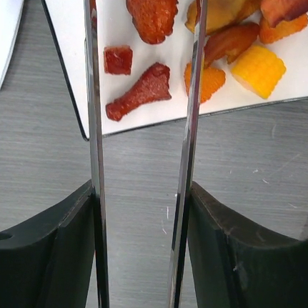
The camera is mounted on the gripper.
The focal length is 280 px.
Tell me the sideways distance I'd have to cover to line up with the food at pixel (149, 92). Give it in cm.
Right 0.5 cm.
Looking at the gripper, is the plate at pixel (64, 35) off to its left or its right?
Left.
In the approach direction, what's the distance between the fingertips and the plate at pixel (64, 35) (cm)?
About 13.0 cm.
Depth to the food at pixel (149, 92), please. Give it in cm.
About 22.5 cm.
